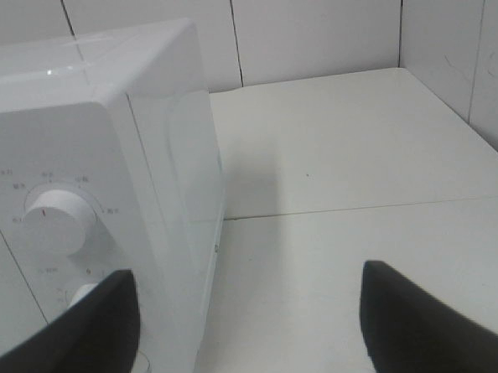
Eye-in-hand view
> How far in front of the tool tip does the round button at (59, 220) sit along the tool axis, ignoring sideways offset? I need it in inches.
4.7
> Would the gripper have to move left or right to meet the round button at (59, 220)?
left
